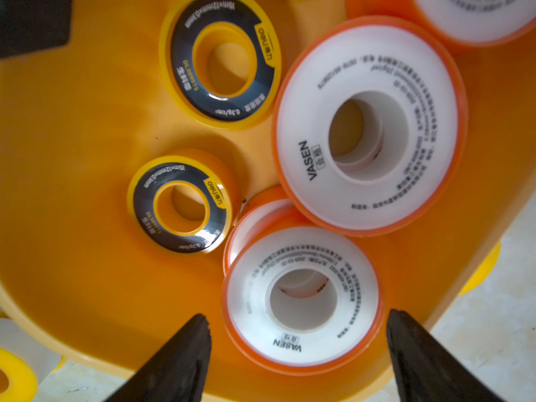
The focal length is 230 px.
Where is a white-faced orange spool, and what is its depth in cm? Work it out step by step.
Pixel: (301, 336)
Edges: (242, 253), (363, 350)
Span in the image = √((363 - 242)² + (350 - 253)²) = 155 px
Real span ≈ 7.2 cm
Depth = focal length × real span / span in the image = 230 × 7.2 / 155 = 10.7 cm
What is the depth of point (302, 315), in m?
0.109
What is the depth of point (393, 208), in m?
0.091
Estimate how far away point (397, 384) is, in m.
0.087
